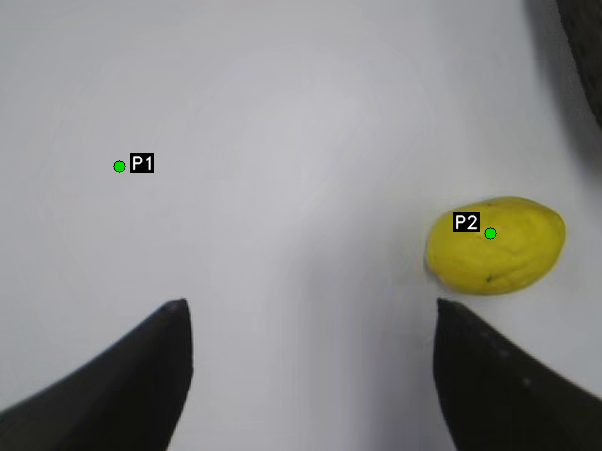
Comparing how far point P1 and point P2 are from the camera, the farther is point P1.
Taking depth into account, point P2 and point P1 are 284 mm apart.
